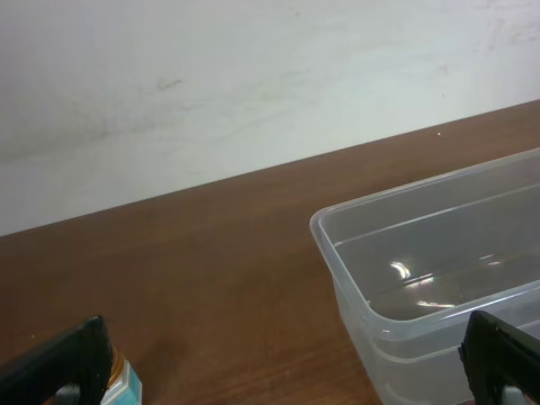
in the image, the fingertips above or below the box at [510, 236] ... Below
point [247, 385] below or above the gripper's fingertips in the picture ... Below
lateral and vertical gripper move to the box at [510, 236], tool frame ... Right: 8.2 in / down: 4.2 in
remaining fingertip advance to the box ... 8.9 in
